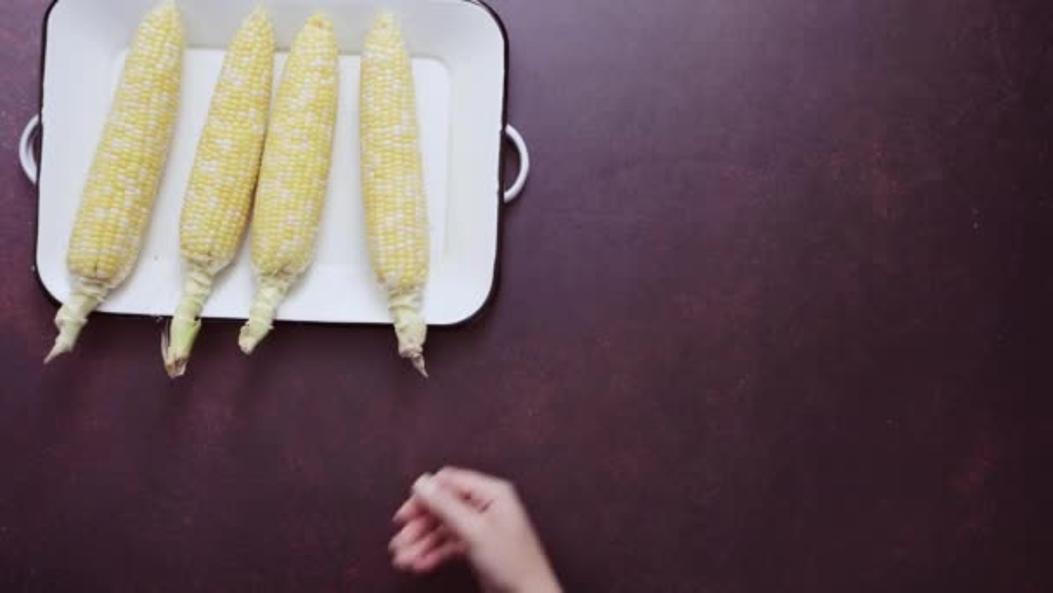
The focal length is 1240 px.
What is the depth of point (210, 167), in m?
0.792
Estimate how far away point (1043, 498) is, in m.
0.863
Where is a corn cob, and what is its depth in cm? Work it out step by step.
Position in the image: (224, 177)
Endpoints: (175, 375), (262, 11)
Apparent size = sqrt((262 - 175)^2 + (375 - 11)^2) = 374 px
Actual size: about 24.0 cm
Distance from the camera = focal length * actual size / apparent size = 1240 * 24.0 / 374 = 79.6 cm
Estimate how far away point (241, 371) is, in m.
0.833
